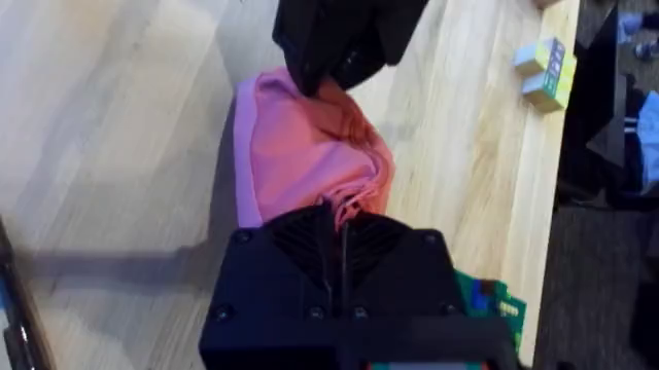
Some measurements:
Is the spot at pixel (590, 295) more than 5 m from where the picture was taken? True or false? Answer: false
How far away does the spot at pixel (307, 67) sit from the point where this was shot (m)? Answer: 0.22
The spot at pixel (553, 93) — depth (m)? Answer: 0.52
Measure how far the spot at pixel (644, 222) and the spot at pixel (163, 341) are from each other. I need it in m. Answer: 3.24
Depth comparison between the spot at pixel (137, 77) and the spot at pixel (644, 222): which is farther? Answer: spot at pixel (644, 222)
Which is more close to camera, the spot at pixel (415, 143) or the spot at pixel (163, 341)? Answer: spot at pixel (163, 341)
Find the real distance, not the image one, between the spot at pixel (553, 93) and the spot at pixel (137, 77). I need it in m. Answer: 0.51
